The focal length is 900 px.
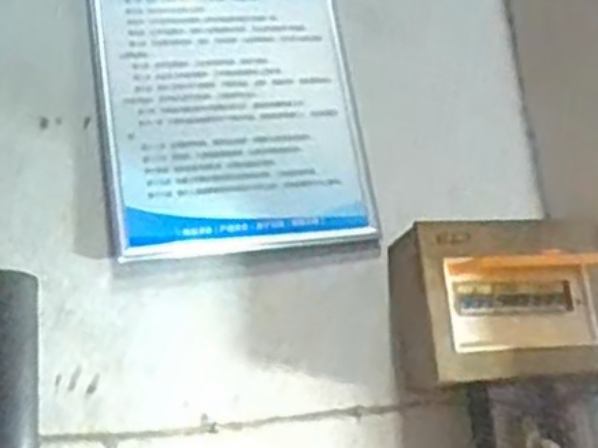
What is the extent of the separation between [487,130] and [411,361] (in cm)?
44.9

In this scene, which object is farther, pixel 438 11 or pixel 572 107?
pixel 438 11

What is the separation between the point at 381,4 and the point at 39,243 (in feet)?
2.39

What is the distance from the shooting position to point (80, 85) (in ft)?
4.65

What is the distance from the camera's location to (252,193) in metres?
1.42

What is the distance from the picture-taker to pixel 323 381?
137.5 centimetres

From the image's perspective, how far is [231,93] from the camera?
1454mm

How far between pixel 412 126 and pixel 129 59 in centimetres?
48.7

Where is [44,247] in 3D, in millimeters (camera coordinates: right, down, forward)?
(-376, 34, 1322)

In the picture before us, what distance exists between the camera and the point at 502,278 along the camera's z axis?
1.33m

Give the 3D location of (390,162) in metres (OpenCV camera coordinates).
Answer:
(0.152, -0.102, 1.487)

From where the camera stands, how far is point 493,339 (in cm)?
133.2

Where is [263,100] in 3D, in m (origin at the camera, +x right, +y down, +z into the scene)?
(-0.058, -0.202, 1.463)

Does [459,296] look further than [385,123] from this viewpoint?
No

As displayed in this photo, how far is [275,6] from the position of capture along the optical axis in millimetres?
1540

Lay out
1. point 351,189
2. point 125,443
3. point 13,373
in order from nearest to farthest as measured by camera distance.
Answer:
point 13,373 < point 125,443 < point 351,189

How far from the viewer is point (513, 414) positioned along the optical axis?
53.43 inches

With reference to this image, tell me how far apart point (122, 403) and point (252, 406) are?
0.623 feet

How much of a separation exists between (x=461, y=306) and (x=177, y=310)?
16.62 inches

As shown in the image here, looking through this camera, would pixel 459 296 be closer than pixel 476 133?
Yes

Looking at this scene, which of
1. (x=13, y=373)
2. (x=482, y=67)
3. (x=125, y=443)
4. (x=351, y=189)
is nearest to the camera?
(x=13, y=373)

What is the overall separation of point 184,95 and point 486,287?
55.9cm

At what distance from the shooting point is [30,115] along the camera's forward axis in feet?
4.54
